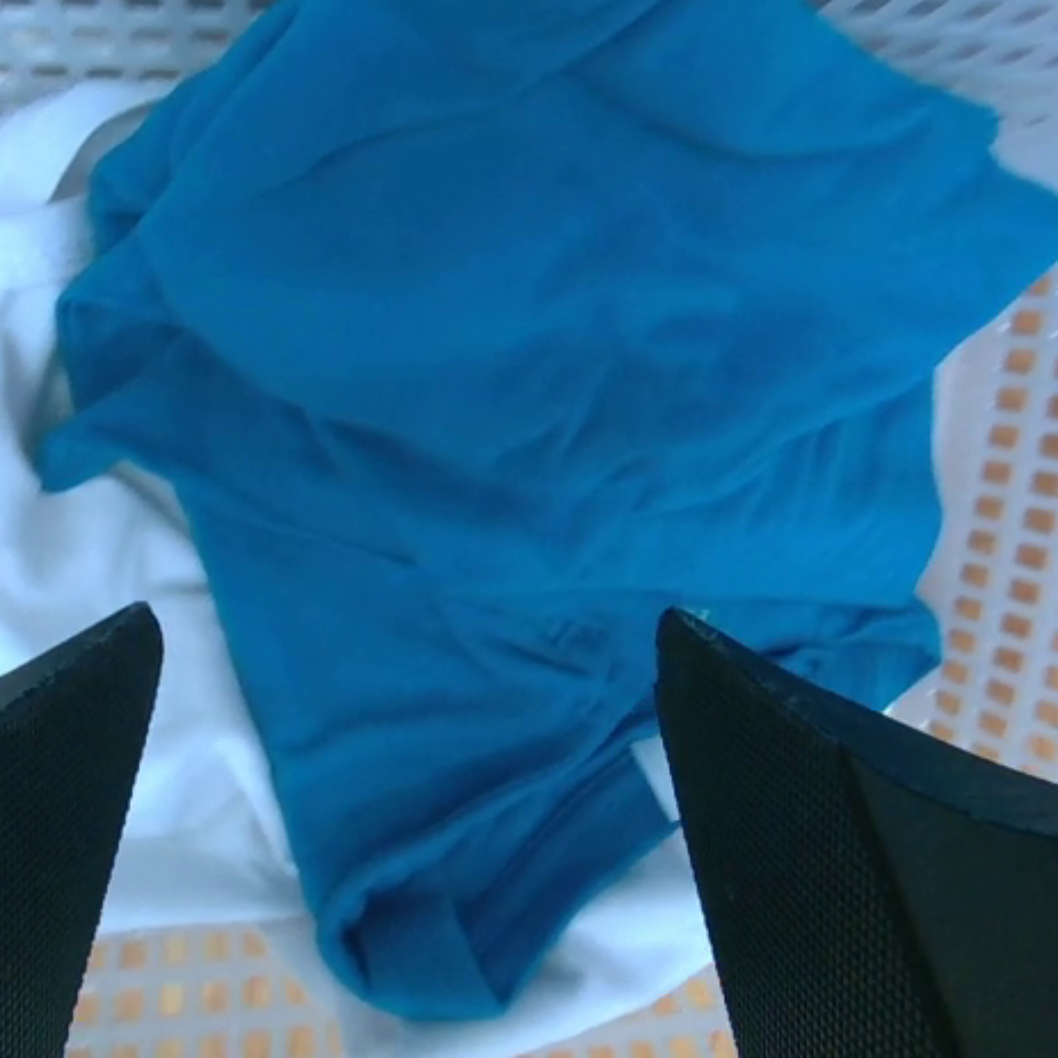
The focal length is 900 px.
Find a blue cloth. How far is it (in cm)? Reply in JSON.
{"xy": [519, 305], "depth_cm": 16.9}
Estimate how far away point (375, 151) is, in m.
0.147
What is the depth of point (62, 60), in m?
0.168
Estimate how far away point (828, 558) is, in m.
0.224
